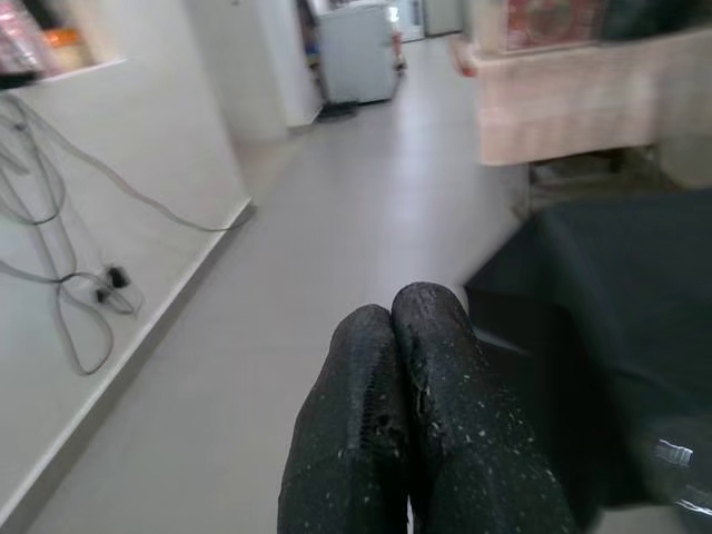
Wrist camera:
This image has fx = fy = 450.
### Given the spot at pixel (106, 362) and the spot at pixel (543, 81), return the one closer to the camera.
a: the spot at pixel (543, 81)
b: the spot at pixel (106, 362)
a: the spot at pixel (543, 81)

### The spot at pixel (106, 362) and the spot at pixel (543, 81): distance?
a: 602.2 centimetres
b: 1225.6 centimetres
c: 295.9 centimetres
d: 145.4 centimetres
d: 145.4 centimetres

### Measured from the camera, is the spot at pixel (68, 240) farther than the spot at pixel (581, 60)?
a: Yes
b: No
a: Yes

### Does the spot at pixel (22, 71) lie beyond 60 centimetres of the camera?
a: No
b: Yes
b: Yes

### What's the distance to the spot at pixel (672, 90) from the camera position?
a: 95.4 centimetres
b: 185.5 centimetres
a: 95.4 centimetres

